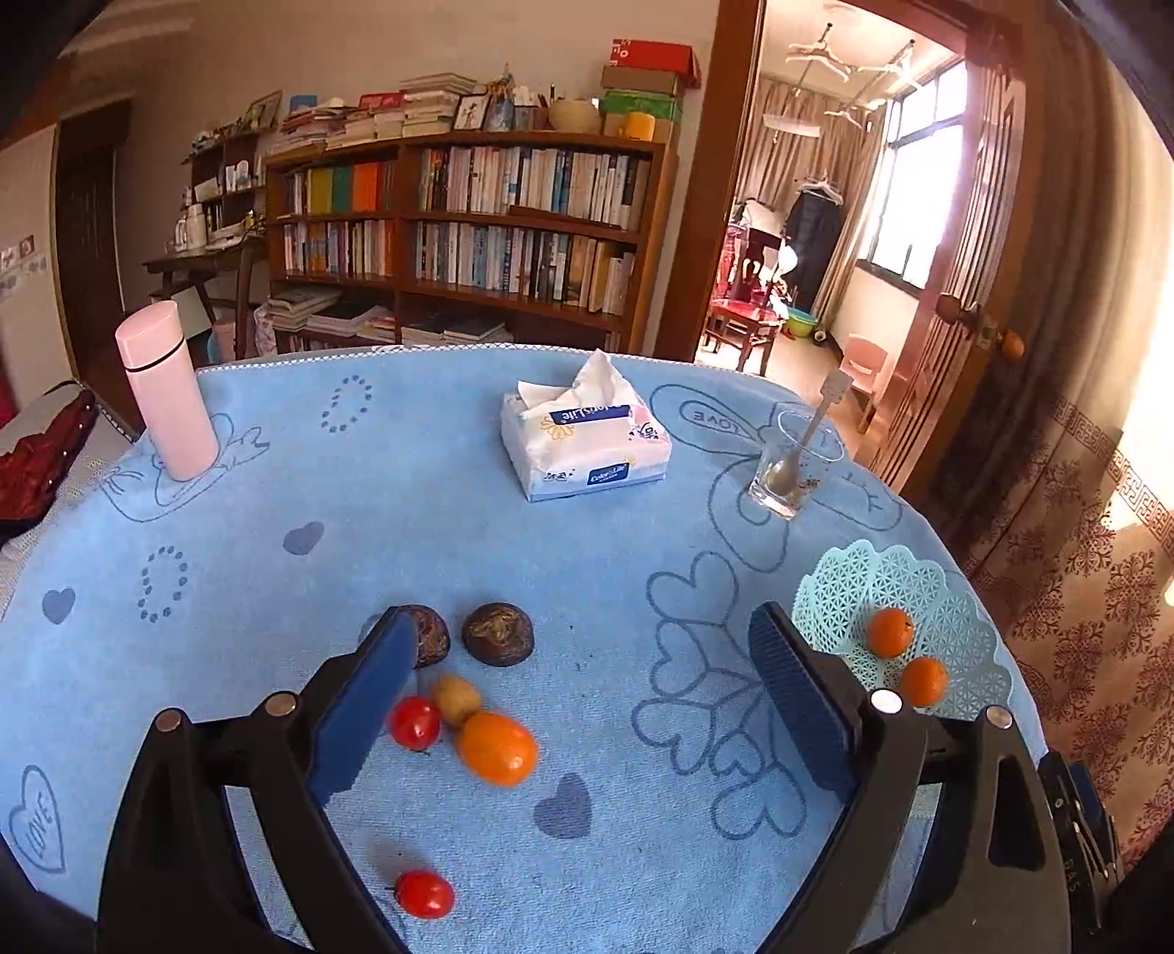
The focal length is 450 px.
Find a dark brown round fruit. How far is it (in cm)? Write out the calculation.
Position in the image: (499, 634)
Opposite edges: (461, 634), (533, 634)
Apparent span = 533 − 461 = 72 px
Physical span ≈ 4.1 cm
Depth = focal length × physical span ÷ apparent span = 450 × 4.1 ÷ 72 = 25.6 cm
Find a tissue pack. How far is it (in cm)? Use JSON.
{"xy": [588, 435], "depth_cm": 35.1}
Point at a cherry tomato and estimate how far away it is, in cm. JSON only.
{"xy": [413, 723], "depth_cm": 19.2}
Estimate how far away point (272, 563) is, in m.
0.260
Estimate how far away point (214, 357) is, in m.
1.810
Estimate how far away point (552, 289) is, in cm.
126.4
